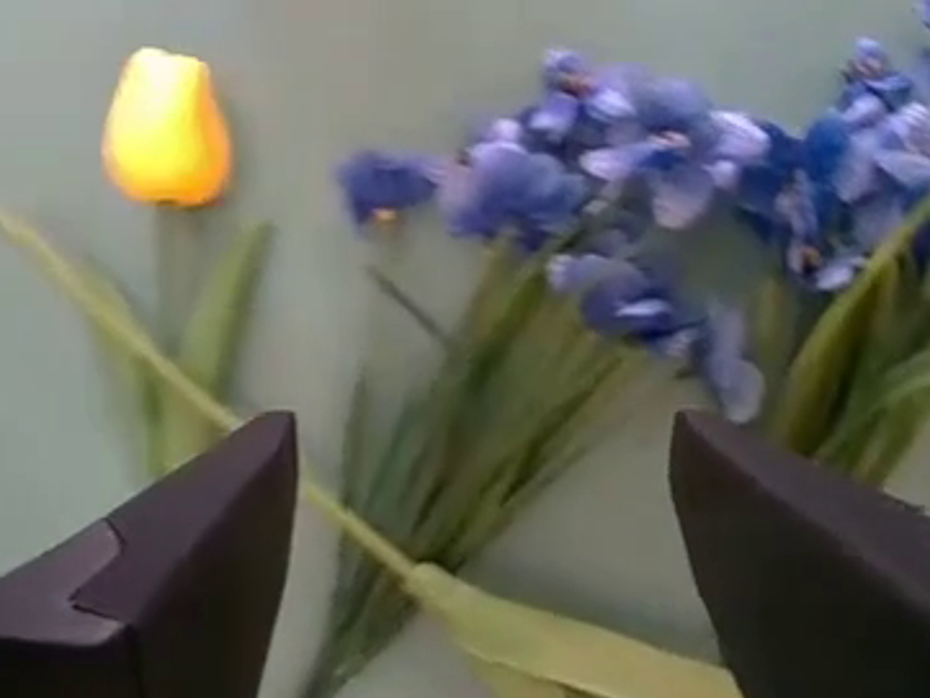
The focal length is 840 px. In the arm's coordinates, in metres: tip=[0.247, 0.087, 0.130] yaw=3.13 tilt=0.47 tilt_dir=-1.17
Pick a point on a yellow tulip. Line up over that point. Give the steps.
Yellow tulip: at (163, 124)
Going straight down, the gripper lands at: (555, 407)
Offset right in the picture ≈ -0.110 m
Offset up in the picture ≈ 0.080 m
Picture right, in the arm's axes = (cos(yaw), sin(yaw)) = (cos(3.13), sin(3.13)) = (-1.000, 0.012)
Picture up, in the arm's axes = (-sin(yaw), cos(yaw)) = (-0.012, -1.000)
Move = offset right × picture right + offset up × picture up = -0.110 × (-1.000, 0.012) + 0.080 × (-0.012, -1.000) = (0.109, -0.081) m
New position = tip + move = (0.247, 0.087) + (0.109, -0.081) = (0.356, 0.006) m
Distance to move = √(0.109² + (-0.081)²) = 0.136 m
Lined up already (within 0.02 m)? 0.136 ≥ 0.02, so no
